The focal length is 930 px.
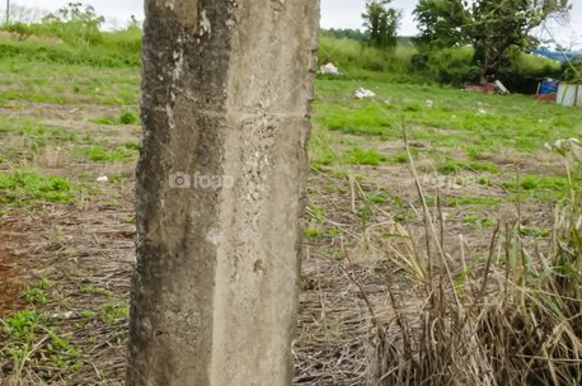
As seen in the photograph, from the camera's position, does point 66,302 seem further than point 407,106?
No

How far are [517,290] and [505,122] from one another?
35.0 ft

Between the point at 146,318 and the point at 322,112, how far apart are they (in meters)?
9.02

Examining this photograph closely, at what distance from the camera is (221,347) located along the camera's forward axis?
2485 mm

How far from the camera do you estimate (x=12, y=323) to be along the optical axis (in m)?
4.19

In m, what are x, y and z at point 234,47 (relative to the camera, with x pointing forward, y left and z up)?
(2.34, 0.14, 0.37)

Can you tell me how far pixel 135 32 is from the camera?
22.9m

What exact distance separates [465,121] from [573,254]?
10.1 m

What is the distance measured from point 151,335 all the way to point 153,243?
26 centimetres

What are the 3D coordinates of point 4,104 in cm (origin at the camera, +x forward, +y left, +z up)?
(1097, 346, 108)

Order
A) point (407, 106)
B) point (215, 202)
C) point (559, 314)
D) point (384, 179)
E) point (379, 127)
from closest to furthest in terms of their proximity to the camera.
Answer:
point (215, 202) → point (559, 314) → point (384, 179) → point (379, 127) → point (407, 106)

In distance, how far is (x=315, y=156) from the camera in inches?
305

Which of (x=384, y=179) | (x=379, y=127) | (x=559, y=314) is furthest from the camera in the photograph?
(x=379, y=127)

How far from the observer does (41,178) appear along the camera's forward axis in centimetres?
665

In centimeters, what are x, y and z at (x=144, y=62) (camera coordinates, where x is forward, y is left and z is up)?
(246, 39, 35)

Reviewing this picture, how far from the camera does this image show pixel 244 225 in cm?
246

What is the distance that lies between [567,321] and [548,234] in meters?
0.63

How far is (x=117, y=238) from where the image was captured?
17.8 ft

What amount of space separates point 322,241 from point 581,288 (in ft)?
8.43

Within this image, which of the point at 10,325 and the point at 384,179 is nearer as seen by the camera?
the point at 10,325

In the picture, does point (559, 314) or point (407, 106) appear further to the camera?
point (407, 106)

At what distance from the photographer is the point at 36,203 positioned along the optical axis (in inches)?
238

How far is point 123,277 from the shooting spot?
4.80 m
